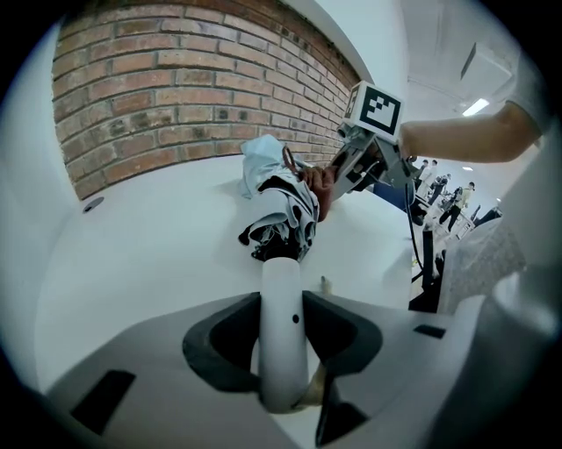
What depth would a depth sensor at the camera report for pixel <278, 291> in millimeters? ~98 mm.
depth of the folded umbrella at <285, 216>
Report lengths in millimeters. ~118 mm.
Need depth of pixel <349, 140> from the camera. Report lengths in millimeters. ~187 mm.
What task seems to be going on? Two grippers seem to be handling a folded umbrella, perhaps to close it up or wrap it.
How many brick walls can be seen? There is one brick wall.
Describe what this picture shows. A fisheye view from a gripper shows a bundled light-blue and black umbrella over a white table, with another gripper device beside it, a brick wall behind and people in the background at right.
